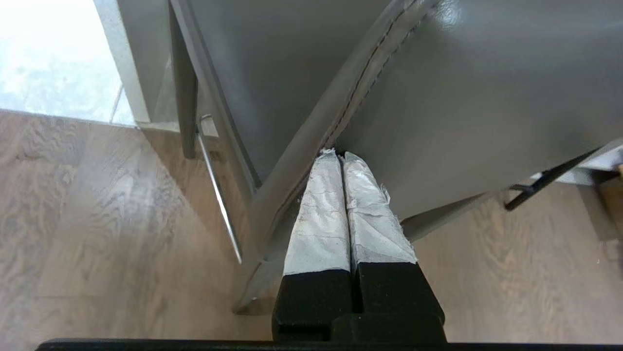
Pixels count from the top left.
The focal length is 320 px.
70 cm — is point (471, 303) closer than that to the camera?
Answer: no
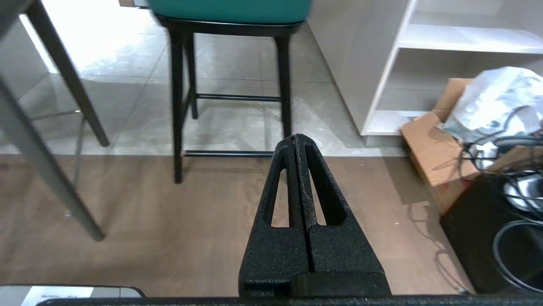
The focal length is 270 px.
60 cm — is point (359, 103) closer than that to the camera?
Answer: no
